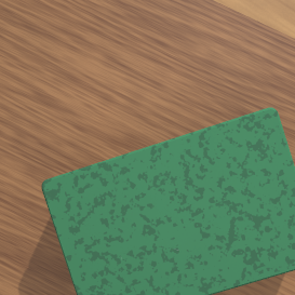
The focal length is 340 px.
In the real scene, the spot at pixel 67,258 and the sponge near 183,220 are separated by 58 millimeters, point to point.
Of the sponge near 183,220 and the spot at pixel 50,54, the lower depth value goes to the sponge near 183,220.
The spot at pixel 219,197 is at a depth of 153 millimeters.
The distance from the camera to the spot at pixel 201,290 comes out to 152 millimeters.
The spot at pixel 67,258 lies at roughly 161 millimeters from the camera.
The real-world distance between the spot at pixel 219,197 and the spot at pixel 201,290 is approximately 44 millimeters.
